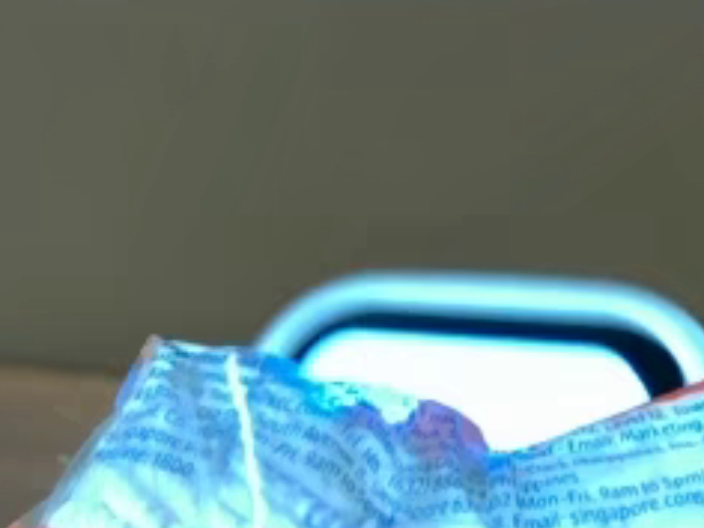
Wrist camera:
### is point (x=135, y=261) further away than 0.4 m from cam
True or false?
false

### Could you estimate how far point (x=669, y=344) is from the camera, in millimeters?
159 mm

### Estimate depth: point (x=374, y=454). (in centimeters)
7.5 cm

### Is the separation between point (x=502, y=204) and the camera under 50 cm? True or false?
true

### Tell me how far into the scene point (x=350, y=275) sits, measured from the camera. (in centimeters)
27.3 cm

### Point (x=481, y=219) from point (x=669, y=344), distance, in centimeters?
8.9 cm

